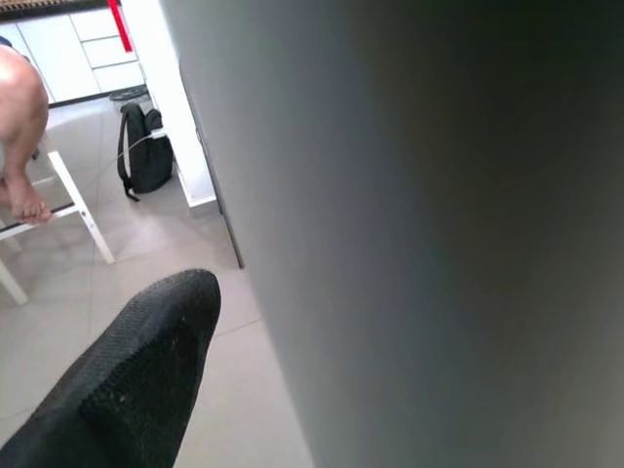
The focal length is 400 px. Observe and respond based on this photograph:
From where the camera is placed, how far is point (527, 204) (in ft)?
0.20

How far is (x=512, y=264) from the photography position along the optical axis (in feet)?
0.22

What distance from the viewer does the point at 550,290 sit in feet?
0.21

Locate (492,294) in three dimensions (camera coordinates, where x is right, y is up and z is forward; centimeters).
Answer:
(3.3, -1.2, 7.2)

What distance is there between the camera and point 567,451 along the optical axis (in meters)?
0.06

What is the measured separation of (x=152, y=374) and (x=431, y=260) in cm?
5.6

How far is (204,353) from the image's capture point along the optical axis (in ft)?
0.28

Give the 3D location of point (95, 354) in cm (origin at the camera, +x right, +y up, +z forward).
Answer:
(-3.7, -2.1, 6.7)

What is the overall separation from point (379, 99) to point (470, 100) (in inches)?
0.76

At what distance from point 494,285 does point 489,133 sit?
2.7 centimetres

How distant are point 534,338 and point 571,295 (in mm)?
11

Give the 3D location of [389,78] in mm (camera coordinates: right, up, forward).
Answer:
(14, 28, 73)

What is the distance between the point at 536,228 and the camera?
0.203 ft

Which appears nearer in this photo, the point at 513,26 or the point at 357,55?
the point at 513,26

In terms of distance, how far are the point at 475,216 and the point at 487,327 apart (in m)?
0.02

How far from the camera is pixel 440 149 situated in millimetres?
69

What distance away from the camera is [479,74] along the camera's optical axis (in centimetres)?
6.0

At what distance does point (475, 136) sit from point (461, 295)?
31 millimetres

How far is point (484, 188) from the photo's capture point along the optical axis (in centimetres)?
6.6
